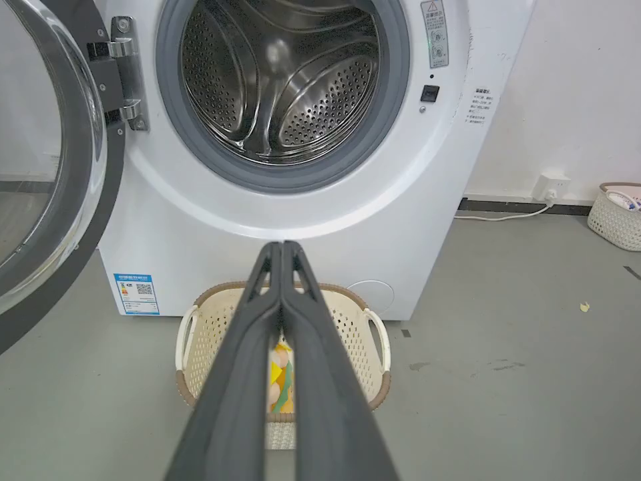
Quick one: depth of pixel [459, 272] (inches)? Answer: It's about 37 in away.
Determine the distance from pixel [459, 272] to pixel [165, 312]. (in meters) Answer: Somewhere around 0.75 m.
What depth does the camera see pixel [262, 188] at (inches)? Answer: The depth is 20 in.
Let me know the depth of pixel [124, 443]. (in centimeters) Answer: About 47 cm.
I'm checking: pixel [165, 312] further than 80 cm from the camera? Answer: no
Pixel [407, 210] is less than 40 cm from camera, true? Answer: no
